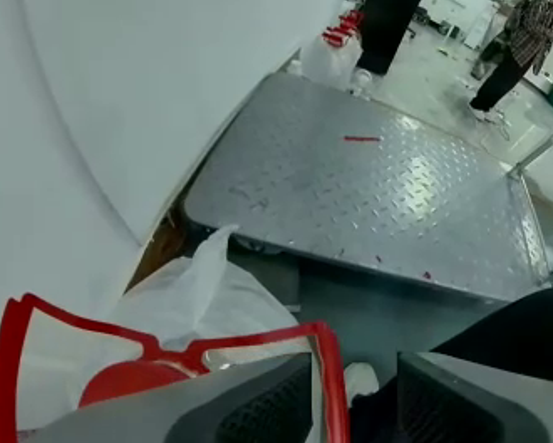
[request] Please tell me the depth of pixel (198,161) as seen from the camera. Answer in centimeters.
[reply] 66.0
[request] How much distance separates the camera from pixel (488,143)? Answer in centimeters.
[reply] 175.2
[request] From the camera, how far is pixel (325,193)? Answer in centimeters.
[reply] 60.4
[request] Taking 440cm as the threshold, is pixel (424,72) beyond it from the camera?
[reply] nope
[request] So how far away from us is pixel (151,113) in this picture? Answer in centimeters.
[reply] 44.8
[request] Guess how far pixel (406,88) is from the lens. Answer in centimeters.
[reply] 202.1
